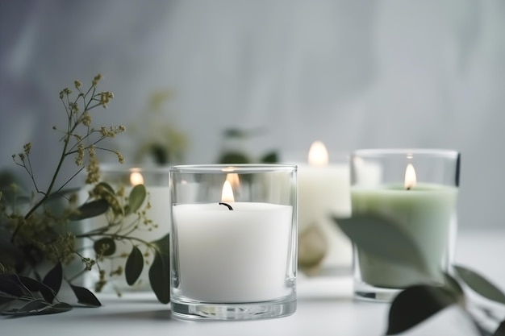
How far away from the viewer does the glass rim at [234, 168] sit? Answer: approximately 0.680 m
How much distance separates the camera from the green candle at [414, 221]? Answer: approximately 0.748 m
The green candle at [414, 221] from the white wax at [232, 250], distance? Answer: approximately 0.136 m
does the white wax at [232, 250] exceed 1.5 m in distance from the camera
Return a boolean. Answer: false
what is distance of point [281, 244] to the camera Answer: approximately 0.692 m
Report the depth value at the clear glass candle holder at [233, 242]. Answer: approximately 0.681 m
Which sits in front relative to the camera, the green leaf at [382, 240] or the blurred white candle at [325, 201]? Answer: the green leaf
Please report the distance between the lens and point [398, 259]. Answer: approximately 0.557 m
